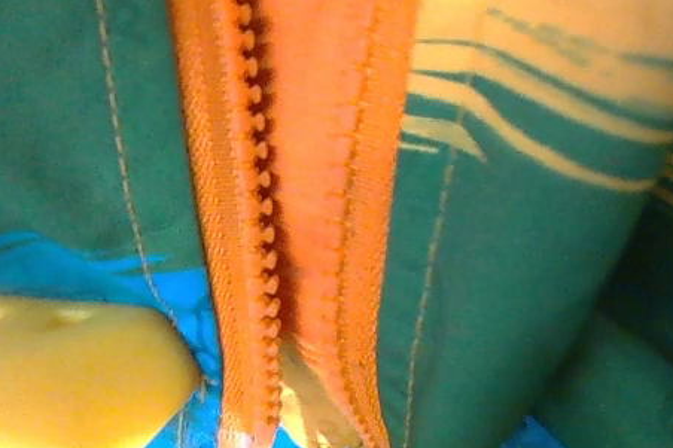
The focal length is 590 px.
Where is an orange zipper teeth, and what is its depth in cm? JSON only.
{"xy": [213, 5], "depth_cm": 7.2}
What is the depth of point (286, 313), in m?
0.09
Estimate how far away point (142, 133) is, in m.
0.08
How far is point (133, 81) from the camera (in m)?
0.08
